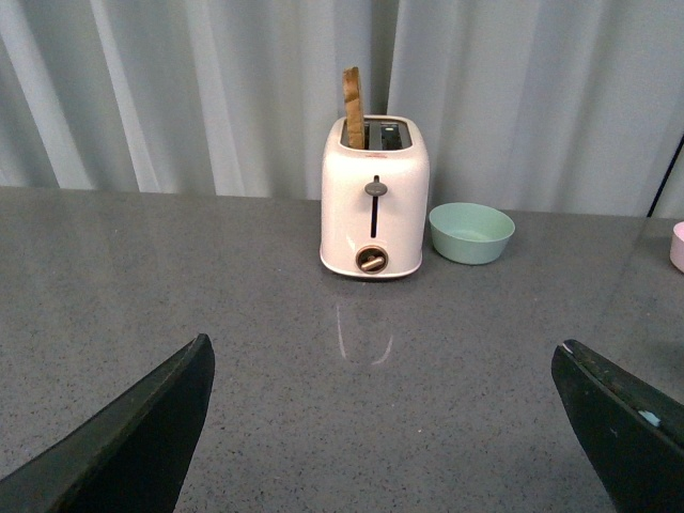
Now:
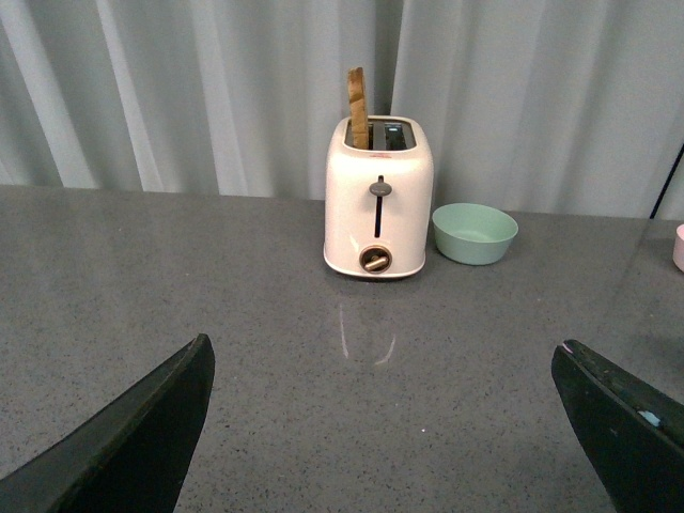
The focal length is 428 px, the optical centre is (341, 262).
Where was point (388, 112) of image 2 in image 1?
[384, 112]
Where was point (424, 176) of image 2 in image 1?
[420, 176]
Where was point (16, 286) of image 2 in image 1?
[11, 289]
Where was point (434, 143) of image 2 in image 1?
[430, 143]
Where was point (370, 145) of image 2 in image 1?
[366, 145]
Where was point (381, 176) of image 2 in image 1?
[376, 176]
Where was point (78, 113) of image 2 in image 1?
[74, 114]
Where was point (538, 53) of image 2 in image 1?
[534, 52]
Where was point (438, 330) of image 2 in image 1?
[435, 330]
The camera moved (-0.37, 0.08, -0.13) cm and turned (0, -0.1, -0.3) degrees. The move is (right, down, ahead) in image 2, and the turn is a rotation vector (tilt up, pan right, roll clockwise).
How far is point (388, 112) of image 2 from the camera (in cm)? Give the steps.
In image 1: (384, 112)
Lens distortion: small
Without the rotation = (384, 112) rotated by (0, 0.1, 0.3) degrees = (386, 112)
Parallax in x = 386 - 388 = -2 px, too small to triangulate
Depth by eye ≈ 69.0 cm
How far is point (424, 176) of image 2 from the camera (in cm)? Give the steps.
In image 1: (420, 176)
Lens distortion: small
Without the rotation = (420, 176) rotated by (0, 0.1, 0.3) degrees = (421, 176)
Parallax in x = 421 - 424 = -3 px, too small to triangulate
Depth by eye ≈ 48.3 cm
